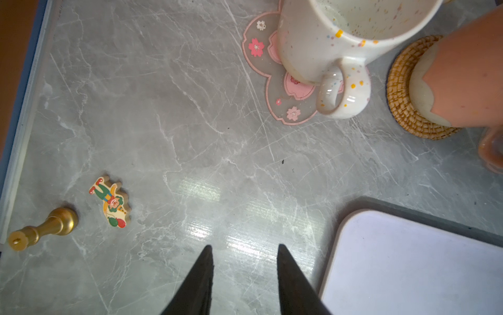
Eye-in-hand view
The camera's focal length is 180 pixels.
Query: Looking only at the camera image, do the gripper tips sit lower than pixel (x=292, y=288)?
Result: No.
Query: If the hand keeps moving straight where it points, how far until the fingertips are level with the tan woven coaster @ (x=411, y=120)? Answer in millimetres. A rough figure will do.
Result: Still 131 mm.
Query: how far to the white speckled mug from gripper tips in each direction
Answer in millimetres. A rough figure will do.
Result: Should be 53 mm right, 101 mm up and 62 mm forward.
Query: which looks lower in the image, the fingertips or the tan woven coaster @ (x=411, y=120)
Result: In the image, the fingertips appear lower than the tan woven coaster @ (x=411, y=120).
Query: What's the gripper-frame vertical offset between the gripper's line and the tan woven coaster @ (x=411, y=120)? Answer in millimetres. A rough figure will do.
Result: Shift 31 mm up to line up.
